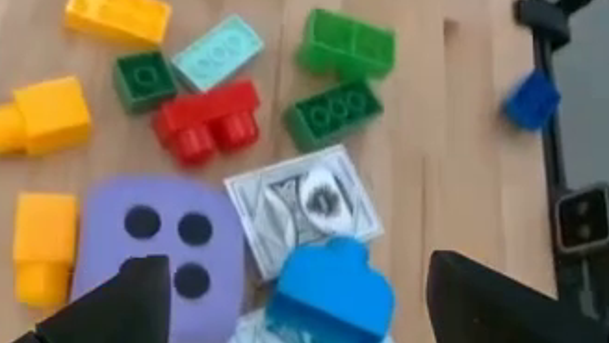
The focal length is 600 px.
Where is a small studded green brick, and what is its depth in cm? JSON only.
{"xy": [143, 80], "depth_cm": 38.6}
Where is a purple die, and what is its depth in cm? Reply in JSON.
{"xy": [164, 215], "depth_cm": 28.8}
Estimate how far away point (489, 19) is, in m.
0.522
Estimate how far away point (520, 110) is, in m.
0.465
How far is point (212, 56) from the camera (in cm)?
41.1
